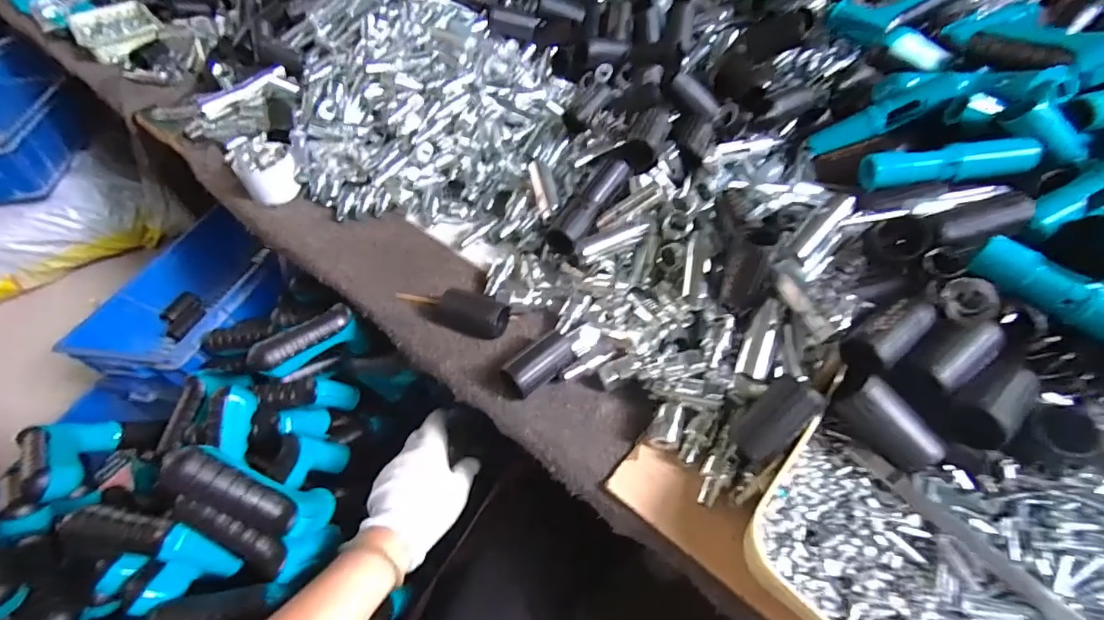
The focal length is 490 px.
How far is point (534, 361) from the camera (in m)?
0.41
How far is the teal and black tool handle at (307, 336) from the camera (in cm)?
50.9
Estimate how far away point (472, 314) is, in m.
0.45
